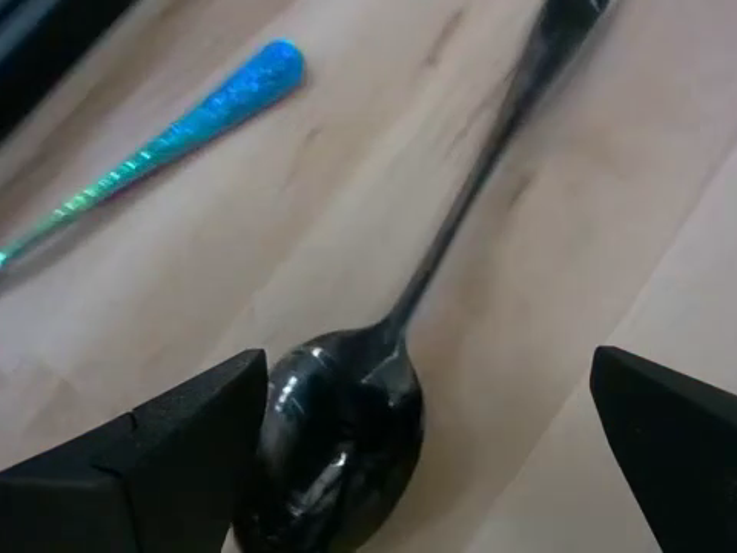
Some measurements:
Ranking point x=515, y=43 and the dark spoon located at x=349, y=430 by distance from the camera, which comes out farther? Point x=515, y=43, it's more distant.
What is the distance between the camera and point x=576, y=429, in centimeters? It's roughly 13.1 cm from the lens.
Of the two, point x=685, y=429 and point x=200, y=243, which is closest to the camera? Point x=685, y=429, it seems.
Please compute the straight-line distance between point x=576, y=429 and the dark spoon located at x=349, y=430. Report lengths in centimeters. About 6.1 cm.
How far off is point x=65, y=369 from whoever took this picture, in centimeters? It's roughly 14.3 cm from the lens.
At what distance from the camera does point x=352, y=49 appear, in centimeters? It's about 15.8 cm away.
What's the camera depth reading for point x=539, y=192, in centimeters? 14.5 cm or so.
